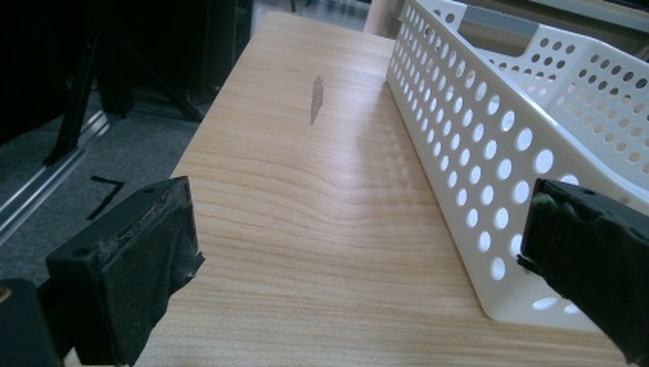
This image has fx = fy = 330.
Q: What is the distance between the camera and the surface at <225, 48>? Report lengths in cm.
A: 131 cm
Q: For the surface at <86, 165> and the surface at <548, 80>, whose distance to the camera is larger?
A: The surface at <86, 165>
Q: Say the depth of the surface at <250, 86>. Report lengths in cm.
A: 27 cm
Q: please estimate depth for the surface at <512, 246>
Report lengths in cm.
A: 13 cm
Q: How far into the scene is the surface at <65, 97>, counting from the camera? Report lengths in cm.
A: 104 cm
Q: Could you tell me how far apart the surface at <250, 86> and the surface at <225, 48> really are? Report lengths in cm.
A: 119 cm
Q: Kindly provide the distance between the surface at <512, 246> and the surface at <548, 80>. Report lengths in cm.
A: 31 cm
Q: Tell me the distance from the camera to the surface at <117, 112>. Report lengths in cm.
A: 127 cm
